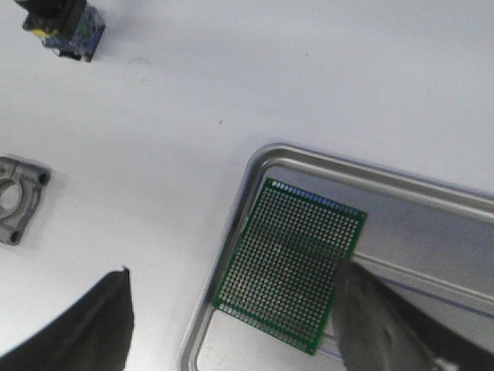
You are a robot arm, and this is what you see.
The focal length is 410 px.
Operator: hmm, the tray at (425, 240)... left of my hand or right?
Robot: Right
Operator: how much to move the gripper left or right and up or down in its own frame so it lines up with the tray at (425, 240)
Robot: 102 millimetres right and 33 millimetres down
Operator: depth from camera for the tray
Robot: 218 millimetres
